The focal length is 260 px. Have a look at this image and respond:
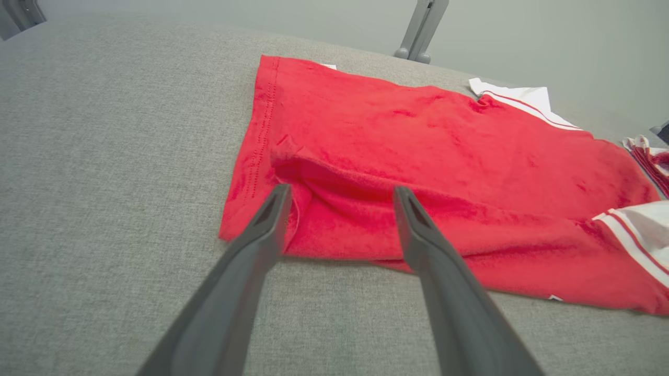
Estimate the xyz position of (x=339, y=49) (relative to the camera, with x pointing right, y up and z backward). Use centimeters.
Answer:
(0.8, 17.9, -35.1)

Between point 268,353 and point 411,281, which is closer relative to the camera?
point 268,353

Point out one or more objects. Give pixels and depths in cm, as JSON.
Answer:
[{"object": "shirt", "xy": [418, 136], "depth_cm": 24.8}]

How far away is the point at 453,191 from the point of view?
0.211 m

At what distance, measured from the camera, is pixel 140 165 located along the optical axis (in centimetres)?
17.8

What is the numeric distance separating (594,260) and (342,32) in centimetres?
69.7

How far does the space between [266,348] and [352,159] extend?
0.467 feet

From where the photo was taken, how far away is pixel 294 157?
157 millimetres

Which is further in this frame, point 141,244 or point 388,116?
point 388,116

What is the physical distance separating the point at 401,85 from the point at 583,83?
0.881 metres

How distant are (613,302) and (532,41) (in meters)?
0.779

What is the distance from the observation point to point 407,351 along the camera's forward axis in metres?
0.147

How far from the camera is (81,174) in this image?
0.546ft

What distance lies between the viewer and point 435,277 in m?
0.068

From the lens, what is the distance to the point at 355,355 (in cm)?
14.1

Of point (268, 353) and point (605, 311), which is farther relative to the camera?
point (605, 311)

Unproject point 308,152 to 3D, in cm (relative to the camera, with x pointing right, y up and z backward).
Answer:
(-1.6, 1.6, -15.7)

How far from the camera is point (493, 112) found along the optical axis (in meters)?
0.304
